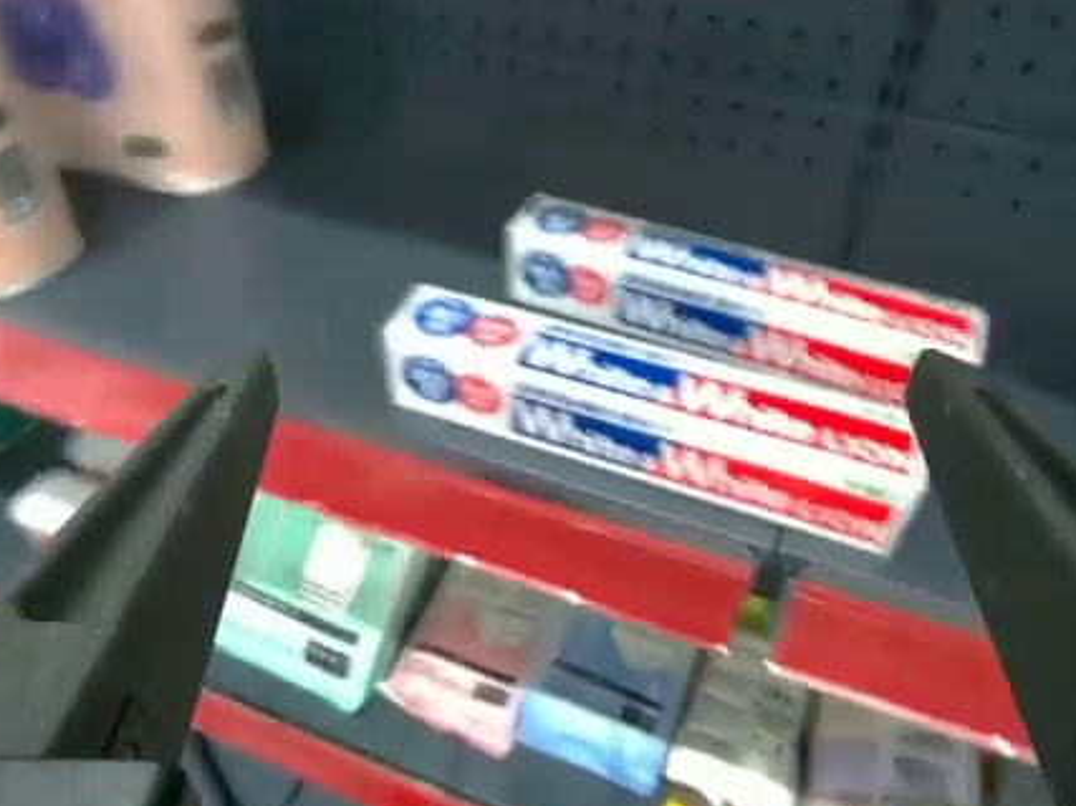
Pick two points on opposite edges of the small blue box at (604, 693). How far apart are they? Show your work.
Physical span ≈ 10.8 cm
Edge pixels: (548, 670), (676, 724)
Apparent span = √((676 - 548)² + (724 - 670)²) = 139 px
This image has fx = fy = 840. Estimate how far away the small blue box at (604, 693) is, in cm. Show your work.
Distance = focal length × physical span / apparent span = 840 × 10.8 / 139 = 65.3 cm
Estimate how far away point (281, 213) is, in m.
0.492
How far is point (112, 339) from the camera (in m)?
0.422
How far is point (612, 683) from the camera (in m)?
0.672
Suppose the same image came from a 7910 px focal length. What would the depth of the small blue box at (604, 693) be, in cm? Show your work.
Distance = focal length × physical span / apparent span = 7910 × 10.8 / 139 = 614.6 cm
